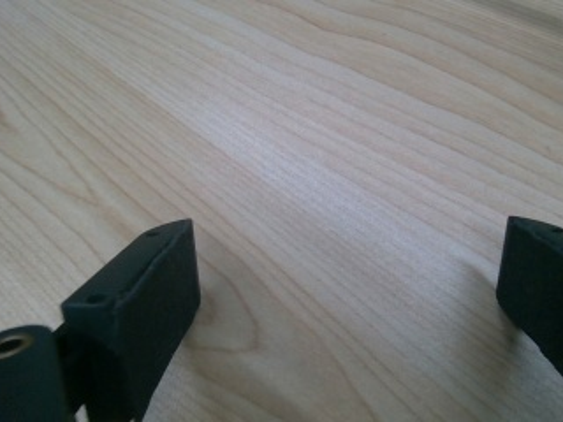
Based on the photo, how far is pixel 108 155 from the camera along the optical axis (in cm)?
12.9

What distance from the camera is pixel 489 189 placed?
0.367ft

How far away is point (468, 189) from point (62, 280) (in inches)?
4.70

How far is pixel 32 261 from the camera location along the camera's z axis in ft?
0.369

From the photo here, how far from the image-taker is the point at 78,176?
12.6 centimetres

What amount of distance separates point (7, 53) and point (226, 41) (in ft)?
0.277

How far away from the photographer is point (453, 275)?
100 millimetres

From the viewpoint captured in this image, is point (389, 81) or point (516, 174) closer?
point (516, 174)

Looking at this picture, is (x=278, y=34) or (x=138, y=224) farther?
(x=278, y=34)

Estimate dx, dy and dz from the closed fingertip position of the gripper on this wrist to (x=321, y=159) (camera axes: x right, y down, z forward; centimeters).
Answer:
(-0.6, -2.3, 1.1)

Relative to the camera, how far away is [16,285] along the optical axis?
10.9 centimetres

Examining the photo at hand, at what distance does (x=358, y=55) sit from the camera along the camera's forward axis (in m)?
0.145

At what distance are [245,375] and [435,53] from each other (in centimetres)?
13.1

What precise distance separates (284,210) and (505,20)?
0.415 feet

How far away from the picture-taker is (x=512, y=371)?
8.7 cm

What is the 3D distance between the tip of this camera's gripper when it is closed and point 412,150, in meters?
0.037

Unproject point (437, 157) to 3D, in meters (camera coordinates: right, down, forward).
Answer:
(0.050, -0.017, 0.119)

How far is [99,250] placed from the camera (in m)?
0.113

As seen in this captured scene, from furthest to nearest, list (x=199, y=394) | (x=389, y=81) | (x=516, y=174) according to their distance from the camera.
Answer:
(x=389, y=81) > (x=516, y=174) > (x=199, y=394)

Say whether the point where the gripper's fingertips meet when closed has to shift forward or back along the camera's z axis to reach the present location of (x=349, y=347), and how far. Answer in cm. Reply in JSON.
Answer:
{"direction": "back", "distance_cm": 1.7}

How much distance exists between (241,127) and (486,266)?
0.087 meters

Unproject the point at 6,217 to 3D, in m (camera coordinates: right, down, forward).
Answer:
(-0.081, 0.002, 0.121)

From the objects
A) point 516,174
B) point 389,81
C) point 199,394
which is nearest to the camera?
point 199,394

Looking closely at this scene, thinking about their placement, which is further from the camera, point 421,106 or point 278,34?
point 278,34

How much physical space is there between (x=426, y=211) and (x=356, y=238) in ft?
0.075

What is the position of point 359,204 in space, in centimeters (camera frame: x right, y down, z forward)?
(2.4, -0.2, 11.3)

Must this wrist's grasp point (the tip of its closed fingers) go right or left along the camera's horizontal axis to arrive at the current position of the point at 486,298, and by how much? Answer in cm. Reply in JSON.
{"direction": "right", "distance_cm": 3.5}
